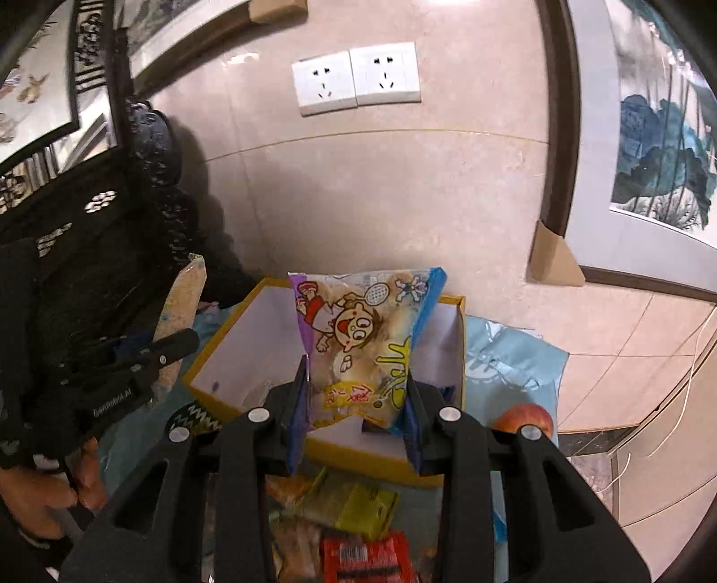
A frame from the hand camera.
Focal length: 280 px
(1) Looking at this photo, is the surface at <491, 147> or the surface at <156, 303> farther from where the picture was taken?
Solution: the surface at <156, 303>
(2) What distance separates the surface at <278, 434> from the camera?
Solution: 0.068 m
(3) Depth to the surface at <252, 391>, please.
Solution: 0.412 m
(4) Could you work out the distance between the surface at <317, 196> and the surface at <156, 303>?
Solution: 0.400 m
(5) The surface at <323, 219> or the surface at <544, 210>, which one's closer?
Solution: the surface at <544, 210>
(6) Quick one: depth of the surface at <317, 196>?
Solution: 0.420 m
